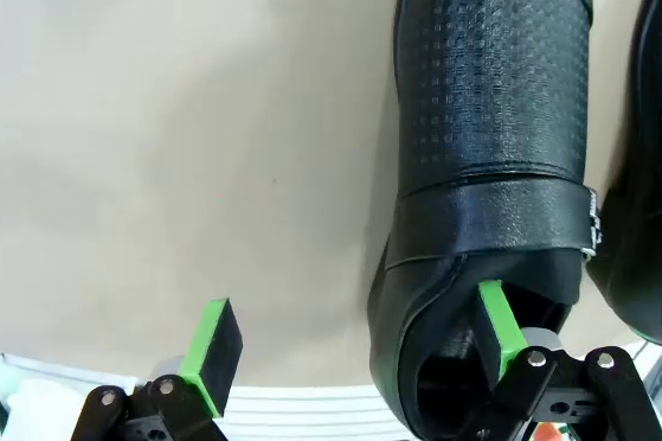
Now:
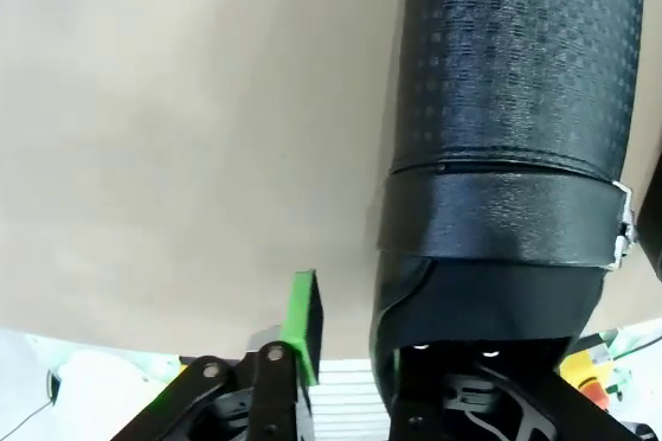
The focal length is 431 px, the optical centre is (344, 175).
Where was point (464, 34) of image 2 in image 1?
[457, 77]
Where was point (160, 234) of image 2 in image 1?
[147, 251]
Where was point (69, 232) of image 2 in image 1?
[54, 244]
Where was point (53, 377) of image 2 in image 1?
[1, 406]
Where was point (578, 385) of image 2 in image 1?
hidden
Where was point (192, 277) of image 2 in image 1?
[172, 297]
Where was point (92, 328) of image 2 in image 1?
[61, 347]
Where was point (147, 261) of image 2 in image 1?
[129, 278]
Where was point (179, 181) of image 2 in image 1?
[174, 199]
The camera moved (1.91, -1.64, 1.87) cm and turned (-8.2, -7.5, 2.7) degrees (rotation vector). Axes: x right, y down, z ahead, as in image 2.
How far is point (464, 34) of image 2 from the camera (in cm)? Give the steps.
In image 1: (457, 77)
Lens distortion: too large to triangulate
Depth ≈ 10.3 cm
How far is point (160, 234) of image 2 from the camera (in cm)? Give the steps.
In image 1: (147, 251)
Lens distortion: too large to triangulate
Depth ≈ 19.8 cm
